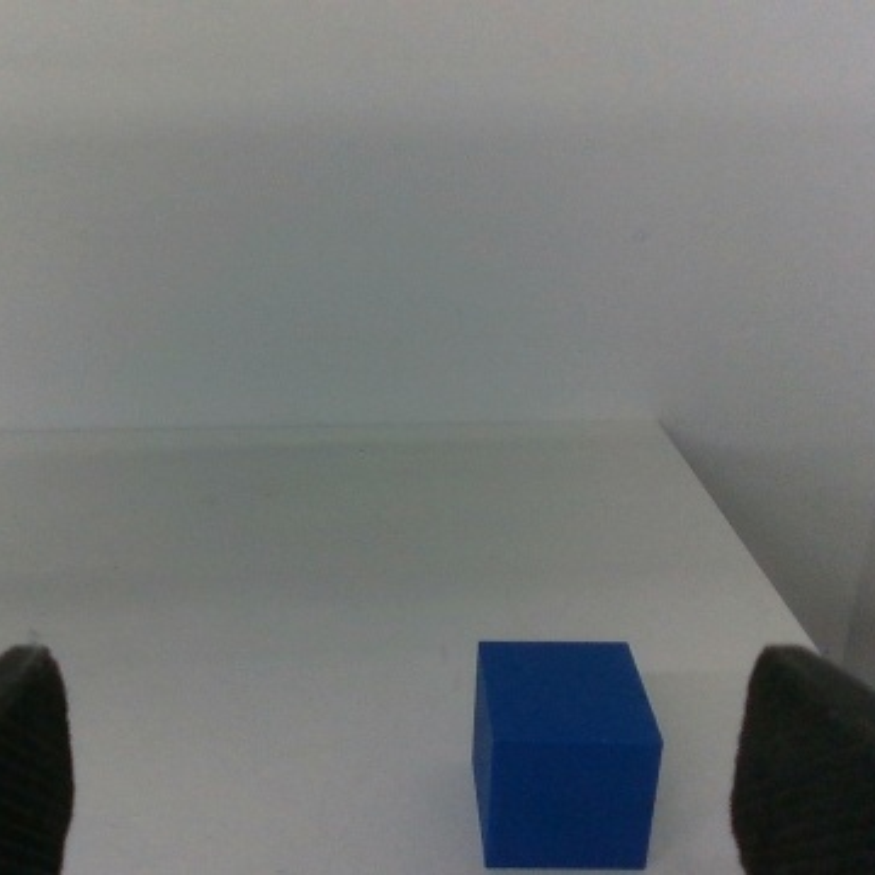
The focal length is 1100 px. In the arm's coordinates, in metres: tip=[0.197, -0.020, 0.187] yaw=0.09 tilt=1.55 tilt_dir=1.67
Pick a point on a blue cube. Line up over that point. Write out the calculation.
Blue cube: pixel (565, 747)
Where the gripper would land: below the image
Gap right in the image ~ 0.054 m
Gap up in the image ~ 0.161 m
Image right, in the arm's axes = (cos(yaw), sin(yaw)) = (cos(0.09), sin(0.09)) = (0.996, 0.090)
Image up, in the arm's axes = (-sin(yaw), cos(yaw)) = (-0.090, 0.996)
Move = gap right * image right + gap up * image up = 0.054 * (0.996, 0.090) + 0.161 * (-0.090, 0.996) = (0.039, 0.165) m
Target = tip + move = (0.197, -0.020) + (0.039, 0.165) = (0.236, 0.145) m
Length of the move = sqrt(0.039**2 + 0.165**2) = 0.170 m
Lined up before moving (within 0.02 m)? 0.170 >= 0.02, so no
